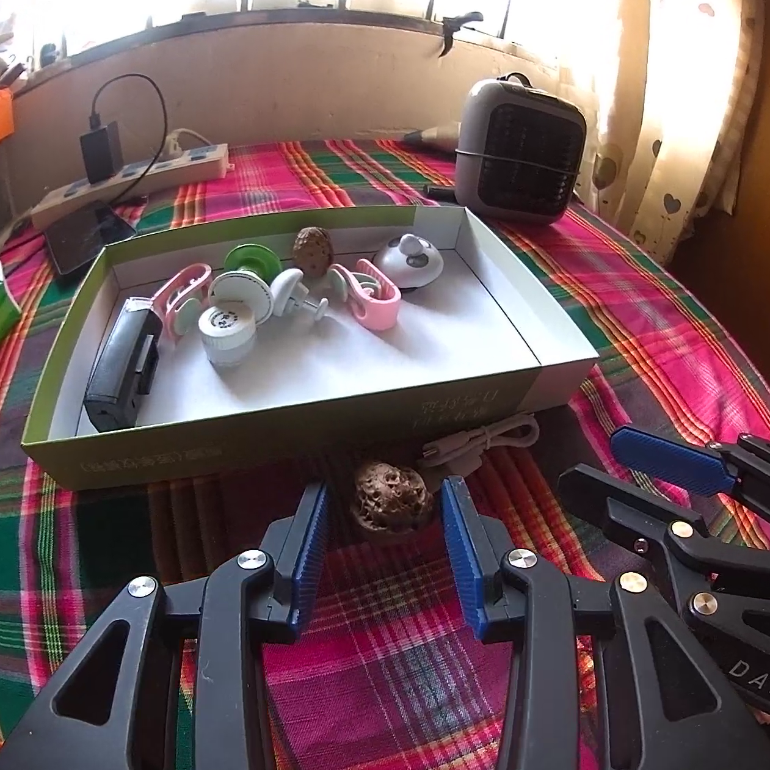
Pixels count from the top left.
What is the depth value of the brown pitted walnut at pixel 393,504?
0.111 m

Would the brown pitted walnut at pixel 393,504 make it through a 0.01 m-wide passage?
no

